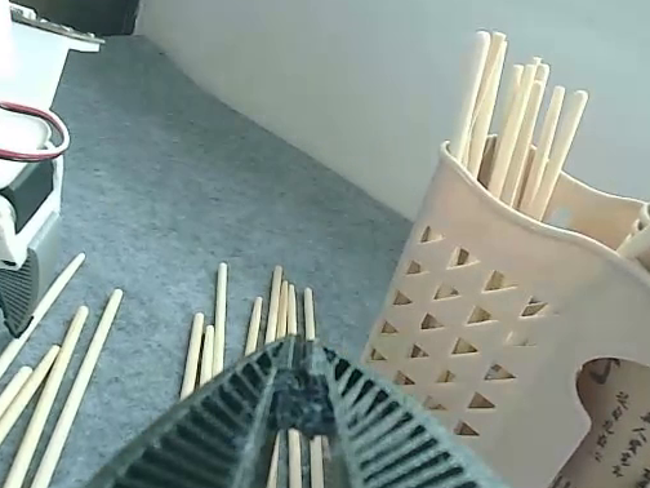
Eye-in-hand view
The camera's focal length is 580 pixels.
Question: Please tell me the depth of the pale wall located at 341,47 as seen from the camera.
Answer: around 54.4 cm

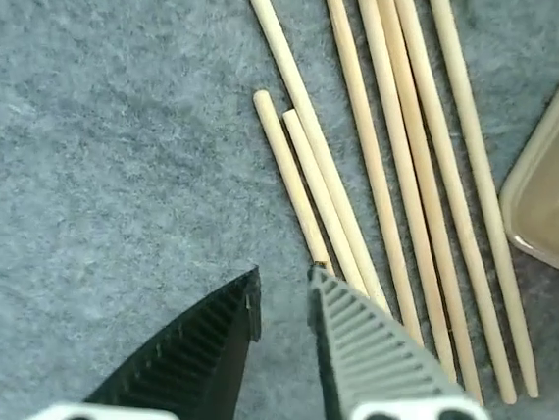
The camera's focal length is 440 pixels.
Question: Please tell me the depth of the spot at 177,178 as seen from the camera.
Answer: around 15.2 cm

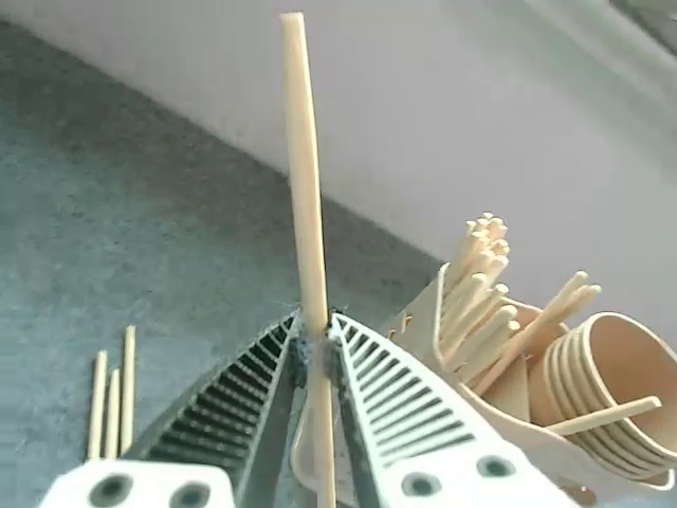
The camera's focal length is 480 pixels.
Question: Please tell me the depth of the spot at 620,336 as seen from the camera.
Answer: around 25.6 cm

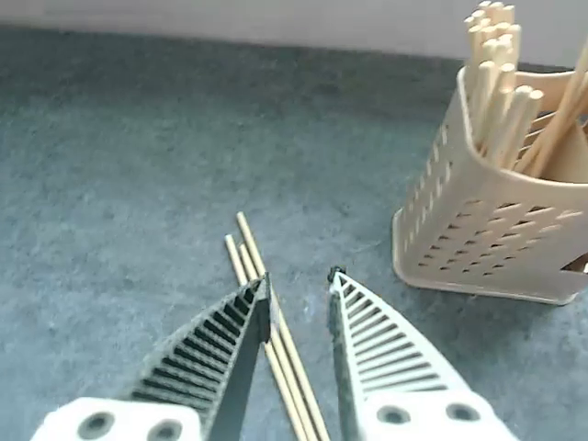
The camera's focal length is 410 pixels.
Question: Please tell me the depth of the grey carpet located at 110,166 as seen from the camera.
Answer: around 37.0 cm

